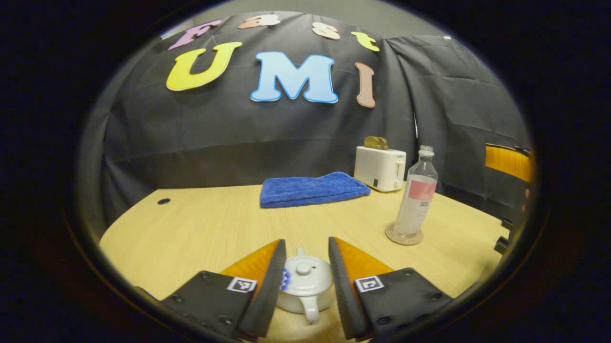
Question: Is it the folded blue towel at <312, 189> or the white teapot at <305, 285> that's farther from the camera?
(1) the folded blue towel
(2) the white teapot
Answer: 1

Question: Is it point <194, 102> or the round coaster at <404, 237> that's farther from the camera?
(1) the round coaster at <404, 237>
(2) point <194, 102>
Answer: 2

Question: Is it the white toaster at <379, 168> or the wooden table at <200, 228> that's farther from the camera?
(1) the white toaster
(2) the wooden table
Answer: 1

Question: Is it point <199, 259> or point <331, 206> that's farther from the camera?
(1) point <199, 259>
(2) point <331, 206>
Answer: 2

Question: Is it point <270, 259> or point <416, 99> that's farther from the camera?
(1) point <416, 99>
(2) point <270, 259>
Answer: 1

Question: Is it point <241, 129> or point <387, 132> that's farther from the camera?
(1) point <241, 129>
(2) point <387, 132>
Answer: 2

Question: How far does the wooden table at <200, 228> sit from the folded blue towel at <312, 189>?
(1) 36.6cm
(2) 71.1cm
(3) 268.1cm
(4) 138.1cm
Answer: 1

